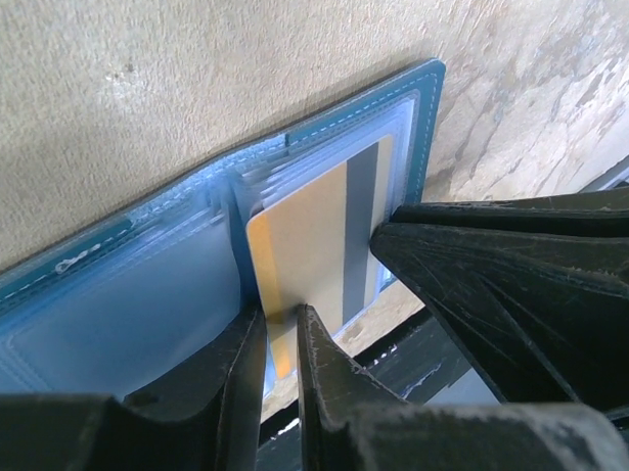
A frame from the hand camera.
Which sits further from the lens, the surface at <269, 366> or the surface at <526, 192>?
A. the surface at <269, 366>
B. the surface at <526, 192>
B
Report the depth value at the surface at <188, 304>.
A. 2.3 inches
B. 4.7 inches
B
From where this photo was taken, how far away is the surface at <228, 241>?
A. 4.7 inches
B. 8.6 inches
A
